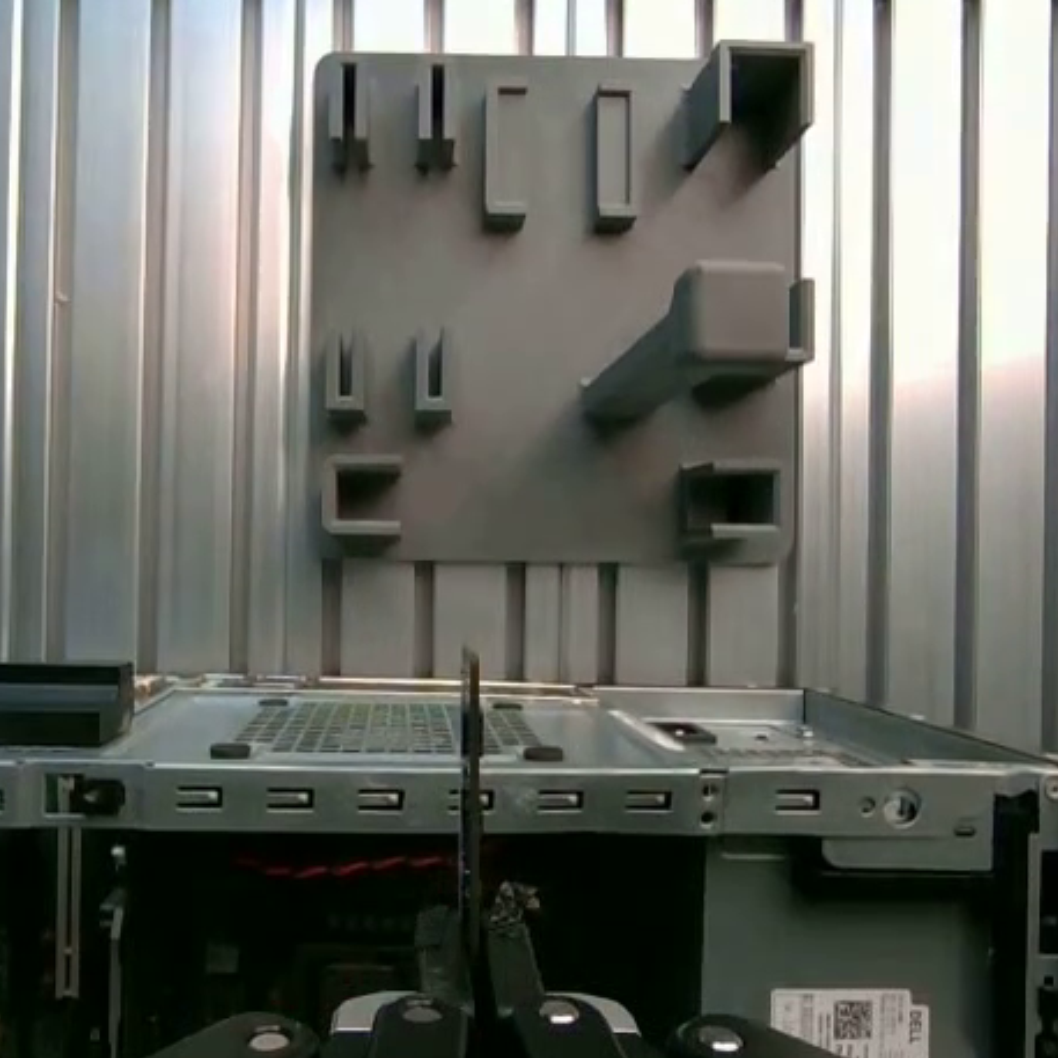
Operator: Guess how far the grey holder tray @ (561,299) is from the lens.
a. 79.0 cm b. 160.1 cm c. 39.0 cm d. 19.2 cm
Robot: c. 39.0 cm
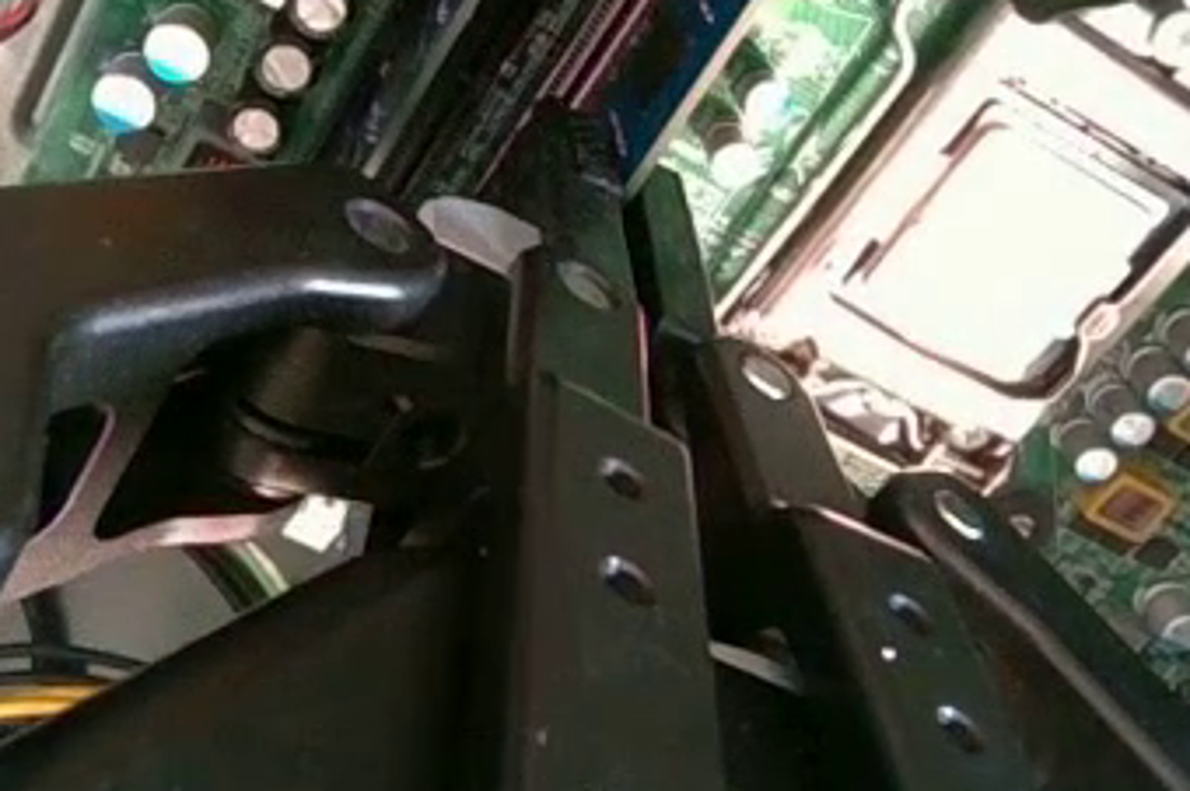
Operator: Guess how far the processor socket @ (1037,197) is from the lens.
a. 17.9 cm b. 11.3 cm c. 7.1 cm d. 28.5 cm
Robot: a. 17.9 cm
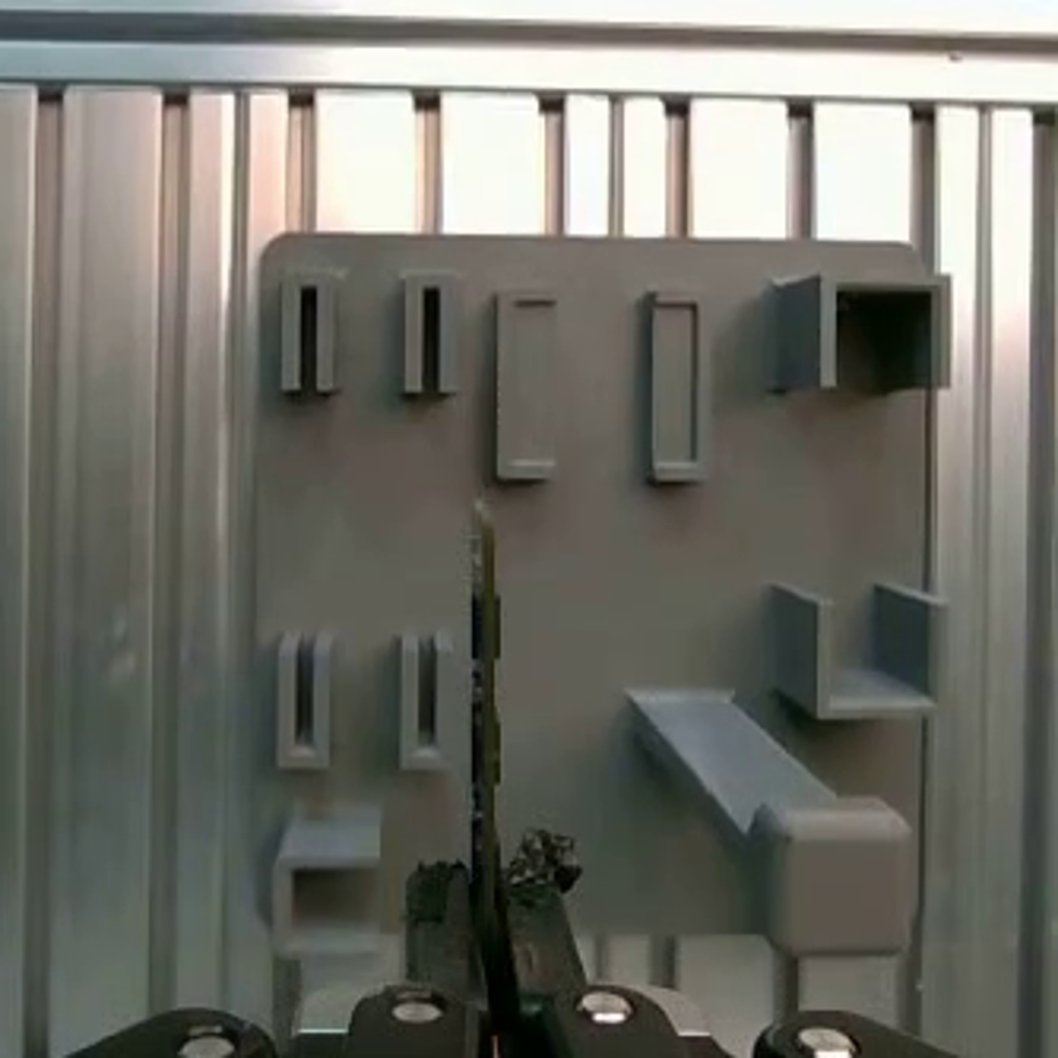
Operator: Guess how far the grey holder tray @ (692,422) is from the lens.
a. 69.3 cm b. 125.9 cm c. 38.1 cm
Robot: c. 38.1 cm
